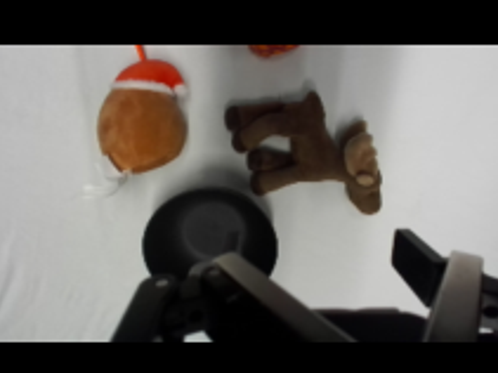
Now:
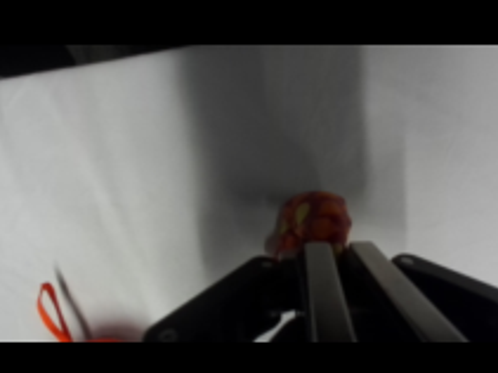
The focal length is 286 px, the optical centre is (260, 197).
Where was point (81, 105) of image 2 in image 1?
out of view
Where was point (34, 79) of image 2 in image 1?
out of view
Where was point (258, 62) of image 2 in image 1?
out of view
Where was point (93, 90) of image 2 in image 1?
out of view
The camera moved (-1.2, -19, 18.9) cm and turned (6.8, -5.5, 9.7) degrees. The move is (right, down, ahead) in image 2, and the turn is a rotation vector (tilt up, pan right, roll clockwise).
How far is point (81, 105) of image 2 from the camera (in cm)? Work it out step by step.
Same point in image 1: out of view, so can't triangulate
Depth by eye ~ 16.1 cm
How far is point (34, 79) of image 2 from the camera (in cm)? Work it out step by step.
Same point in image 1: out of view, so can't triangulate
Depth by eye ~ 15.8 cm
